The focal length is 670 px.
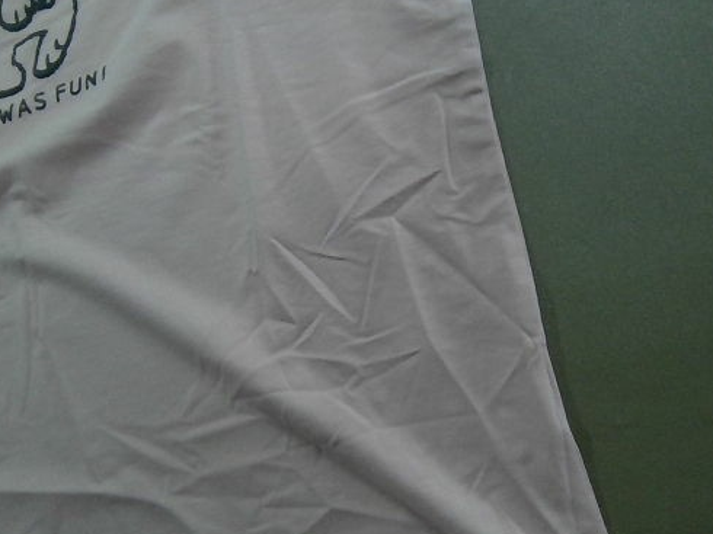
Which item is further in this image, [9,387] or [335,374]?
[9,387]

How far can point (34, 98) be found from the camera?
358 millimetres

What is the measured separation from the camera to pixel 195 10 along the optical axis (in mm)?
335

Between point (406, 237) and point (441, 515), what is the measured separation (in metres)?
0.108

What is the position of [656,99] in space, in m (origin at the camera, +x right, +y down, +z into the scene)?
(0.116, -0.065, 0.254)

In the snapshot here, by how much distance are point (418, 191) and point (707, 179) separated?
11.0 cm

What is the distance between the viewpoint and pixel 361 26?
303 millimetres

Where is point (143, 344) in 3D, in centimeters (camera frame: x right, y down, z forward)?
(-9.5, 3.4, 30.6)

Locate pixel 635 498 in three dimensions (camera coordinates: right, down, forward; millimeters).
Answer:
(96, 80, 230)

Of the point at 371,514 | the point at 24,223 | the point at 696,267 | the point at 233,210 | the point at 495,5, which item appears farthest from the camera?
the point at 24,223

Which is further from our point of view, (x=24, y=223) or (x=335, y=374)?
(x=24, y=223)

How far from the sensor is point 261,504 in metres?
0.274

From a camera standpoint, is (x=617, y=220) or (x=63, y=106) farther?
(x=63, y=106)

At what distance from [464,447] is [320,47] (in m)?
0.186

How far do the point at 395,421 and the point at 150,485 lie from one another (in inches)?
4.37

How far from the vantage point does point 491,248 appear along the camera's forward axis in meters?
0.264

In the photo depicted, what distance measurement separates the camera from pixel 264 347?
0.939 feet

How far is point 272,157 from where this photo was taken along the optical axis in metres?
0.304

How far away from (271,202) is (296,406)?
8.9 centimetres

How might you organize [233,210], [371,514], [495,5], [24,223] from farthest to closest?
[24,223], [233,210], [495,5], [371,514]

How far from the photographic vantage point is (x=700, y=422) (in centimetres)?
22.8

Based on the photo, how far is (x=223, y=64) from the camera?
1.060 feet

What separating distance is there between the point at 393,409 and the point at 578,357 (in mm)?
73
